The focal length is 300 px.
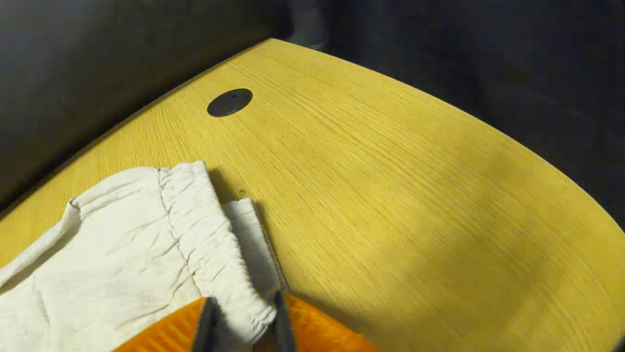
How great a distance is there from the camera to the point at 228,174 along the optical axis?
0.23 m

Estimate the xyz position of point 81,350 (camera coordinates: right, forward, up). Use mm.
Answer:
(-135, 113, -129)

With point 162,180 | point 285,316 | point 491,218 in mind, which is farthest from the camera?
point 162,180

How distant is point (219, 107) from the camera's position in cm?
30.9

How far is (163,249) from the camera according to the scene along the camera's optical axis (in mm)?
166

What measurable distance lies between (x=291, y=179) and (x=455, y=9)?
41.2 centimetres

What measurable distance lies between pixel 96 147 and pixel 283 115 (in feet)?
0.90

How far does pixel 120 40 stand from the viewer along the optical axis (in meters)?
0.29

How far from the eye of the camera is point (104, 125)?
13.64 inches

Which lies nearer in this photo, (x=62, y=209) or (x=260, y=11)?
(x=62, y=209)

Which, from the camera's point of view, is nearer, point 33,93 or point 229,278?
point 229,278

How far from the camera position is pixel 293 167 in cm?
22.4

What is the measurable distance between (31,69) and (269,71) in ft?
1.02

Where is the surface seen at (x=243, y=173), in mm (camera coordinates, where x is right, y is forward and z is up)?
(-53, 230, 2)

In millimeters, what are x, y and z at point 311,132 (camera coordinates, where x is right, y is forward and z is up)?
(0, 248, 40)

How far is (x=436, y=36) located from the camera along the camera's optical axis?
42.2cm

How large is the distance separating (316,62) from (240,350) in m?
0.33

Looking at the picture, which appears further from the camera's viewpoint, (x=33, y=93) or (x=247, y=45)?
(x=247, y=45)

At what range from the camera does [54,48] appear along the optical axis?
0.23 metres

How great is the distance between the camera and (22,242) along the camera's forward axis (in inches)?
8.93

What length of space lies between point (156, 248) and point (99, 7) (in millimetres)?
339

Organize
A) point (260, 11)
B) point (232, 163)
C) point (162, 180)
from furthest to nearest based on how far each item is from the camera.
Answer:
1. point (260, 11)
2. point (232, 163)
3. point (162, 180)

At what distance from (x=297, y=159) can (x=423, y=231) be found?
112 mm
